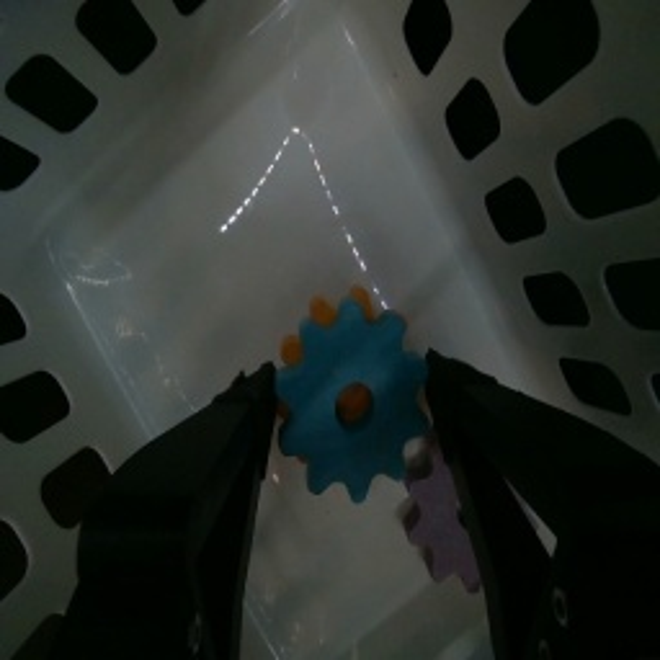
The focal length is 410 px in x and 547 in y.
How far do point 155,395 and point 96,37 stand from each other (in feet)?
0.323

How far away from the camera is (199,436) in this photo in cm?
9.5

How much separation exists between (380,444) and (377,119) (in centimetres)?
9.6

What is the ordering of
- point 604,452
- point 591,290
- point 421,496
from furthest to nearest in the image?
point 421,496
point 591,290
point 604,452

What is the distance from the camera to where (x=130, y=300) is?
16.6cm

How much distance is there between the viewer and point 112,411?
161mm

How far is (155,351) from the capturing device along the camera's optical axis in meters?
0.167

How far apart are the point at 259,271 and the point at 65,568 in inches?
3.87

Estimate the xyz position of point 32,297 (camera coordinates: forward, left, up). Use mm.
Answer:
(151, 112, 10)

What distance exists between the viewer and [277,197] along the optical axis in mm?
163

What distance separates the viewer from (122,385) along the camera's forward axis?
0.548ft

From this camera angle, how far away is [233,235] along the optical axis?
6.46 inches

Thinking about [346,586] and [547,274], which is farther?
[346,586]

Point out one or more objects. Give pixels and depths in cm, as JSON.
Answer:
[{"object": "basket", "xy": [529, 155], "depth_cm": 11.0}, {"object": "blue gear", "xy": [351, 413], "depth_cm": 13.1}, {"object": "pale lilac gear", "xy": [436, 529], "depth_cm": 16.1}]

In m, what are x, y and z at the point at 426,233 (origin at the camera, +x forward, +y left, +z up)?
(0.163, -0.039, 0.030)

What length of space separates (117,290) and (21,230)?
35mm

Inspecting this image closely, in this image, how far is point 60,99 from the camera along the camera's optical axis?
12.7 centimetres
